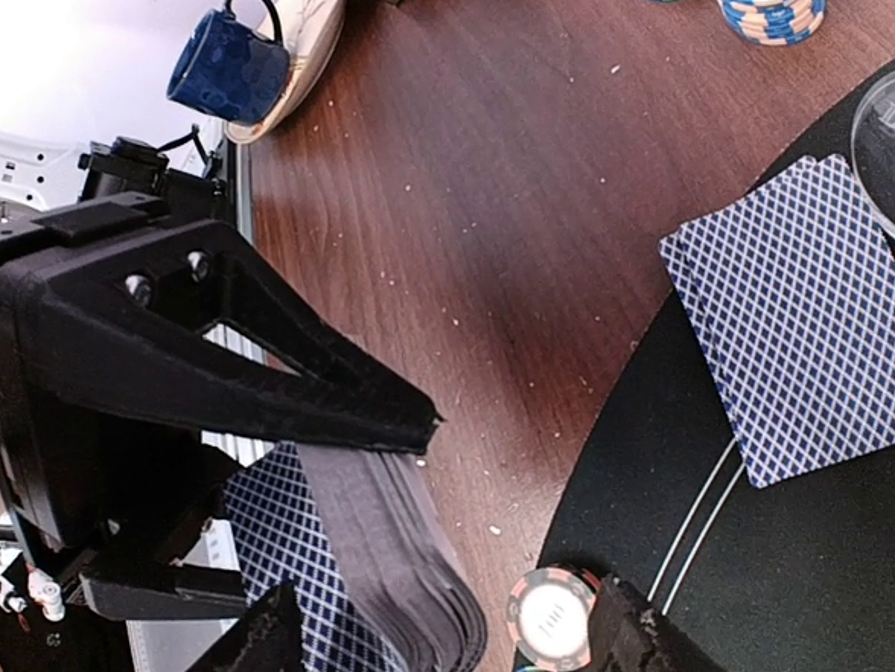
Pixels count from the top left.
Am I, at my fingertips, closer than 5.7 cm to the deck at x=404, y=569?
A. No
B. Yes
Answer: B
